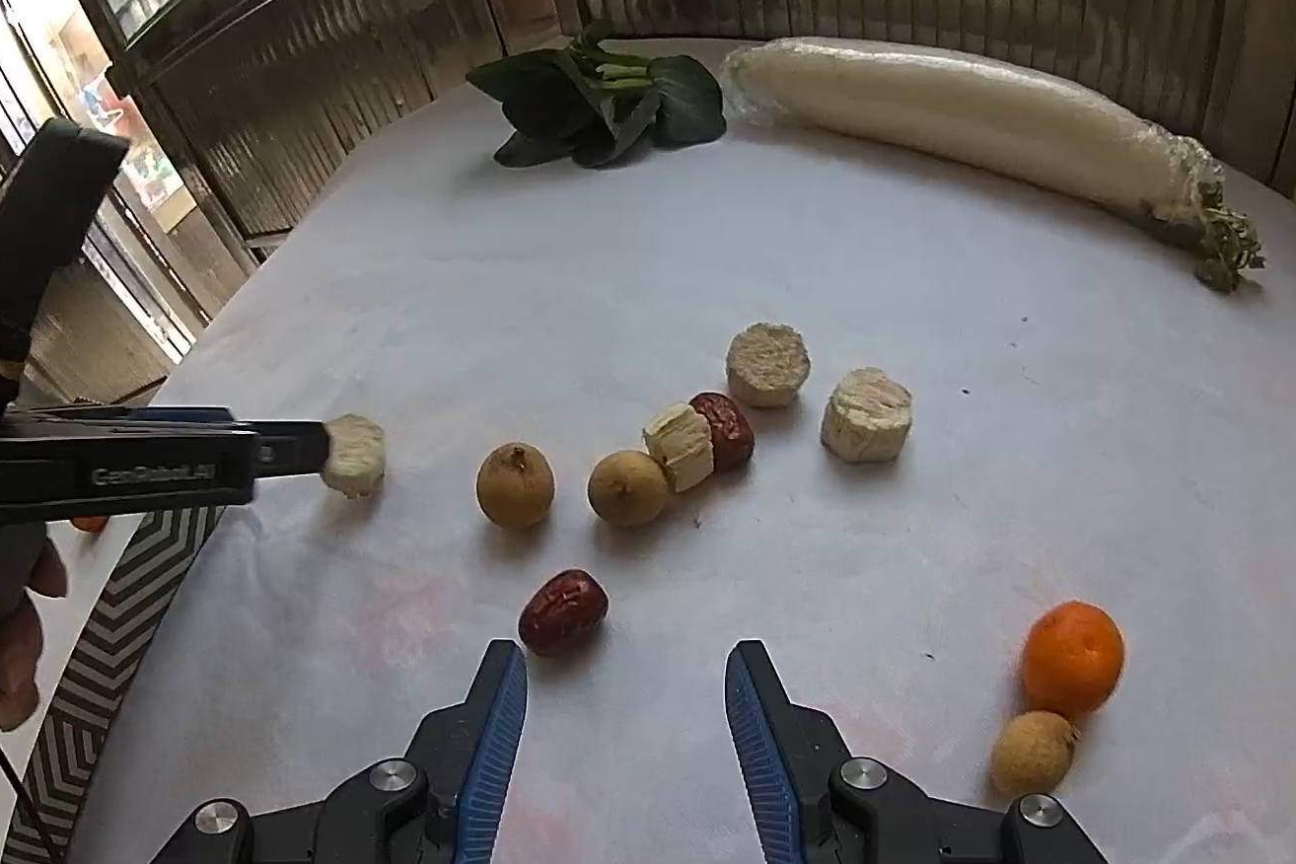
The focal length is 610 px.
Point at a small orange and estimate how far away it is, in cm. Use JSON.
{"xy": [1073, 652], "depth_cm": 12.1}
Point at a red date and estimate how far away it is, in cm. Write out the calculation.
Position in the image: (569, 608)
Opposite edges: (538, 591), (583, 636)
Size in the image = √((583 − 538)² + (636 − 591)²) = 64 px
Actual size ≈ 1.8 cm
Distance from the camera = focal length × actual size / size in the image = 610 × 1.8 / 64 = 17.2 cm
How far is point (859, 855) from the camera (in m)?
0.065
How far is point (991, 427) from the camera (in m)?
0.187
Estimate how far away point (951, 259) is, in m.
0.234
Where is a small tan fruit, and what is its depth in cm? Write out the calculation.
Position in the image: (514, 487)
Opposite edges: (496, 449), (533, 524)
Size in the image = √((533 − 496)² + (524 − 449)²) = 84 px
Actual size ≈ 2.7 cm
Distance from the camera = focal length × actual size / size in the image = 610 × 2.7 / 84 = 19.6 cm
